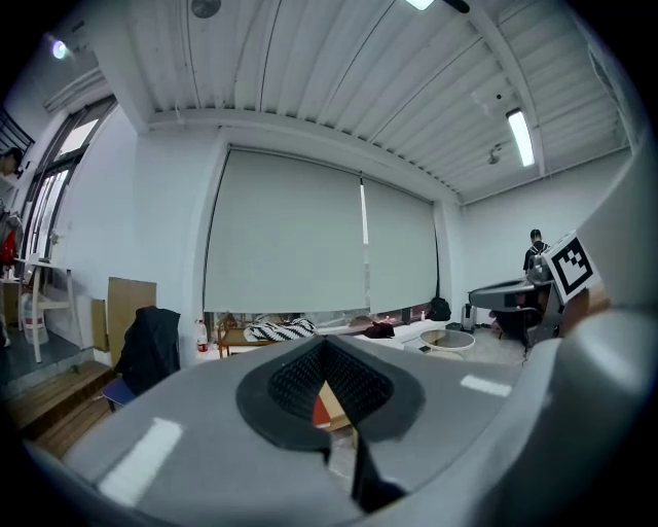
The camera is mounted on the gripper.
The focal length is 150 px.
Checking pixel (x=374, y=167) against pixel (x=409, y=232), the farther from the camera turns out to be pixel (x=409, y=232).
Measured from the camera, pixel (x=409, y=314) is 2.09 m away.
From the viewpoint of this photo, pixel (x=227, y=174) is 1.37 m away.
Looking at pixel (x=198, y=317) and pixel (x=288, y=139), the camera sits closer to pixel (x=198, y=317).
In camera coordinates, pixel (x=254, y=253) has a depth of 1.40 m.
